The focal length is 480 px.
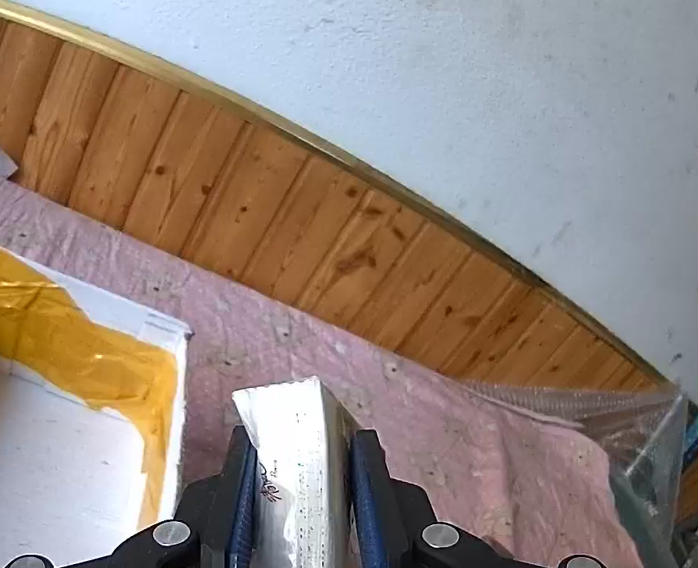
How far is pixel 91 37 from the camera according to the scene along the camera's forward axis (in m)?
0.485

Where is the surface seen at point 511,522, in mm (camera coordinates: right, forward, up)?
(210, 527, -292)

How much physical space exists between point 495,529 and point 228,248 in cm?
51.0

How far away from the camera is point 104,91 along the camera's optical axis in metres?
0.522

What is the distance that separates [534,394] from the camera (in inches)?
33.64

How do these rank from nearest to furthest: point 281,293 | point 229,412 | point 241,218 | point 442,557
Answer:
point 442,557 < point 229,412 < point 241,218 < point 281,293

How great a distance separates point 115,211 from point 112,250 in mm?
78

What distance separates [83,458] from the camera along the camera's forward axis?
0.314 meters

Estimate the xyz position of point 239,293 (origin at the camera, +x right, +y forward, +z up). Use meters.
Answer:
(-0.148, 0.639, -0.012)

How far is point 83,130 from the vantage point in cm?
54.0

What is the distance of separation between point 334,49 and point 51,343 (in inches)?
18.07

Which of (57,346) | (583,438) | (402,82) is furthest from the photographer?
(583,438)

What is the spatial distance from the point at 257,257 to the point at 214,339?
16.2 centimetres

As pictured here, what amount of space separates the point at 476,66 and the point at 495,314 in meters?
0.388

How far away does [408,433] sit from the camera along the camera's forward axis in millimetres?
608

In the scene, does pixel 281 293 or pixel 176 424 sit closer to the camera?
pixel 176 424

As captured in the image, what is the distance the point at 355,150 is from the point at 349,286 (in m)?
0.199

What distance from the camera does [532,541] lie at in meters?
0.554

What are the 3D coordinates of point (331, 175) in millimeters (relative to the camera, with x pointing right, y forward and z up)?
(-21, 622, 143)

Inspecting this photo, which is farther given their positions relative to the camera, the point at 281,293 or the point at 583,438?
the point at 583,438

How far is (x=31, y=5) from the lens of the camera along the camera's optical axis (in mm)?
447

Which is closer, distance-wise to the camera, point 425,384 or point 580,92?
point 580,92

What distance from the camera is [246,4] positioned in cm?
50.5
